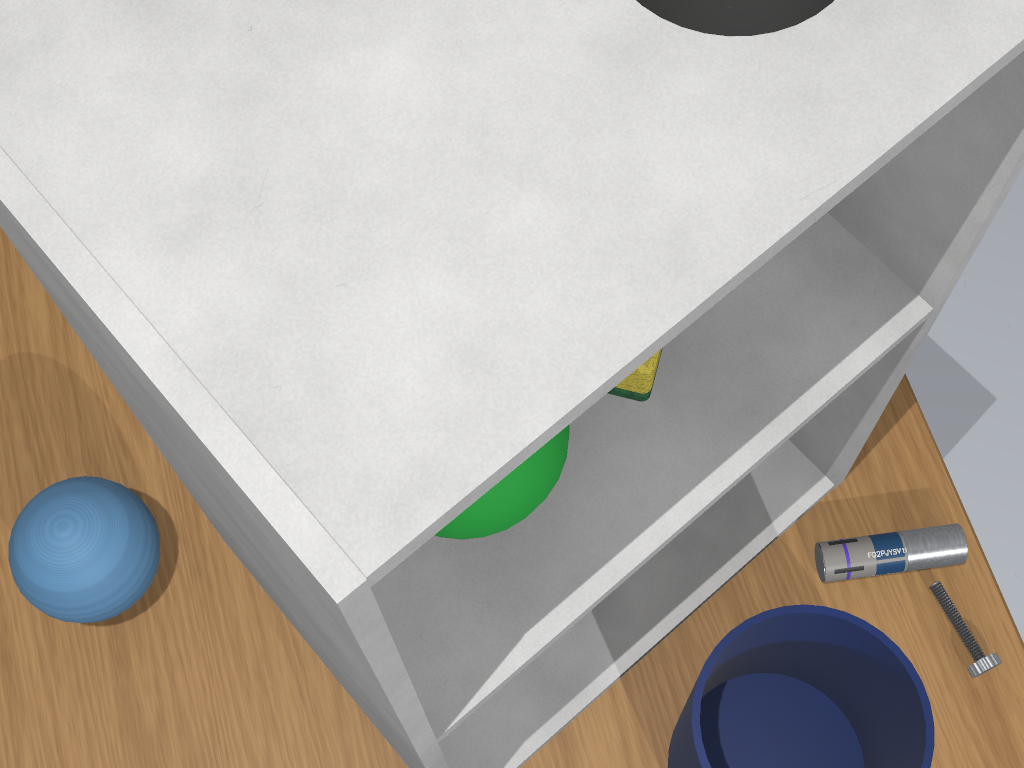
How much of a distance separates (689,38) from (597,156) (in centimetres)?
3.7

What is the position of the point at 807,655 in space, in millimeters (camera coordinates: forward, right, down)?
(592, 122, 112)

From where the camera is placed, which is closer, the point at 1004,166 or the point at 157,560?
the point at 1004,166

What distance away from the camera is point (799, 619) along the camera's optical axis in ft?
1.78

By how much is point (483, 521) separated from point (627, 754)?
0.791 feet

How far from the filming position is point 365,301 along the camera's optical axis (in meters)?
0.29

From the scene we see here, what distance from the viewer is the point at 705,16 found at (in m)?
0.31

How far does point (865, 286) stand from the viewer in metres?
0.50

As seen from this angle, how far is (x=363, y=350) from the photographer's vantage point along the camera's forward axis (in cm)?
28.9

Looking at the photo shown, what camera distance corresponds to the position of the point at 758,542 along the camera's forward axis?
65.4cm

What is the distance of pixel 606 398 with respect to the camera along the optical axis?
1.586ft

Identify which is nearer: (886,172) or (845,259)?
(886,172)

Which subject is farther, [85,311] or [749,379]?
[749,379]

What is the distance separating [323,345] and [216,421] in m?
0.03

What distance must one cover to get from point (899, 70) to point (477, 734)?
0.39m

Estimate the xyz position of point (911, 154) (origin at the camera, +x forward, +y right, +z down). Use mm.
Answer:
(446, 124, -71)

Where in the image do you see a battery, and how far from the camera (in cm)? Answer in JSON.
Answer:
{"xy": [891, 552], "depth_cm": 63.9}

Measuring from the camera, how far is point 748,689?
631 millimetres
